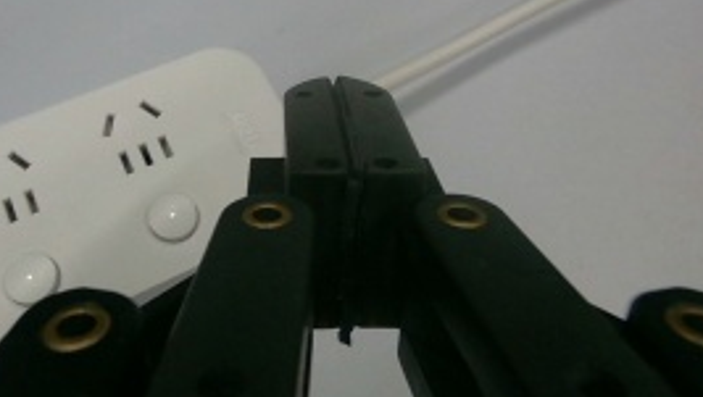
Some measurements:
The distance from the camera to the spot at (506, 274) is seven centimetres.
The camera is separated from the spot at (522, 280) by seven centimetres.
The camera sees the spot at (98, 369) at a depth of six centimetres.
